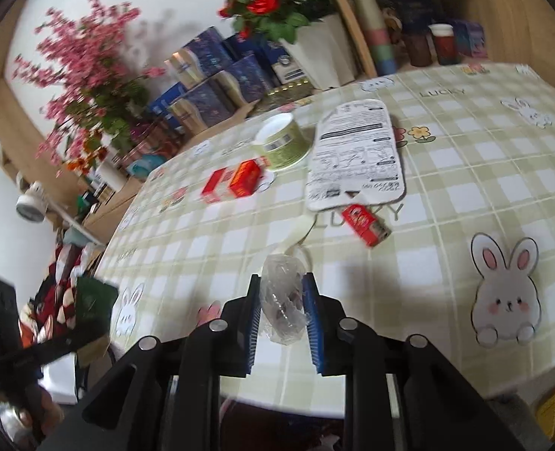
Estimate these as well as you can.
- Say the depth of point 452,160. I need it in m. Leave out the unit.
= 0.196
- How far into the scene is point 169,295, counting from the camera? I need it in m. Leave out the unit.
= 0.279
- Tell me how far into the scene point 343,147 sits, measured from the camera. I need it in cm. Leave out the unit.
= 26.3
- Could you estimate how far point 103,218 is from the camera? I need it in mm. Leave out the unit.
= 1134
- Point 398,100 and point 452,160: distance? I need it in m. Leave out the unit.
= 0.180
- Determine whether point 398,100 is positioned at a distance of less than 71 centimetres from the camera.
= Yes.
